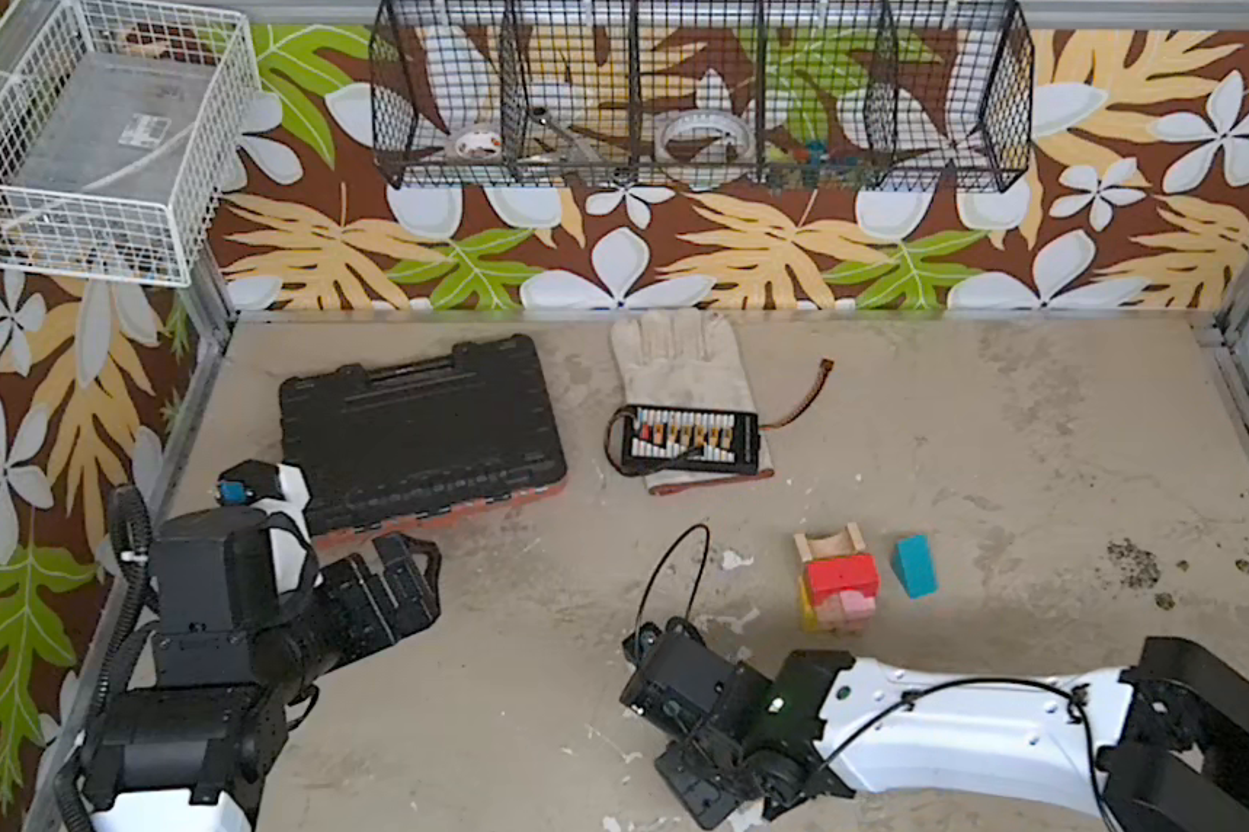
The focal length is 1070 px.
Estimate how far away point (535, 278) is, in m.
1.229
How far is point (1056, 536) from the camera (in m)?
1.052
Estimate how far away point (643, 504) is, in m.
1.065
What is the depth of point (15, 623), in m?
0.889
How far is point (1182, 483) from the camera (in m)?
1.091
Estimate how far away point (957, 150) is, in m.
1.106
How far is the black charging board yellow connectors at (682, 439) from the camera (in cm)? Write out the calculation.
True size: about 15.7 cm
Edges: (605, 439), (759, 439)
Size in pixels = 759 - 605 = 154 px
Depth = focal length * true size / size in pixels = 1070 * 15.7 / 154 = 109.1 cm
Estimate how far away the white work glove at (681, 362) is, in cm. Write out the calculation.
True size: about 13.4 cm
Edges: (620, 362), (742, 362)
Size in pixels = 742 - 620 = 122 px
Depth = focal length * true size / size in pixels = 1070 * 13.4 / 122 = 117.5 cm
